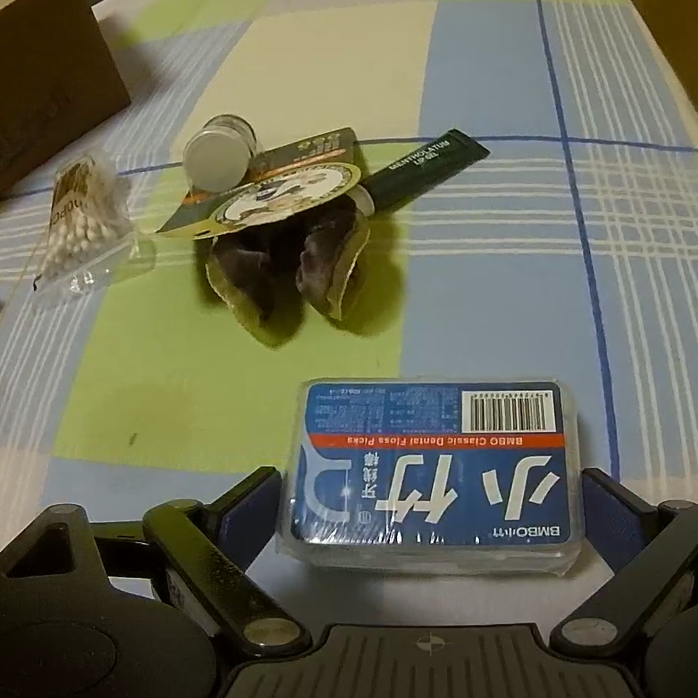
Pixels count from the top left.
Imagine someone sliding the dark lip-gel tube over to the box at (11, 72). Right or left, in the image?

left

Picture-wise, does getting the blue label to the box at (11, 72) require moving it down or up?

up

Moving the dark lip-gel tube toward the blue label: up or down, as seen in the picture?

down

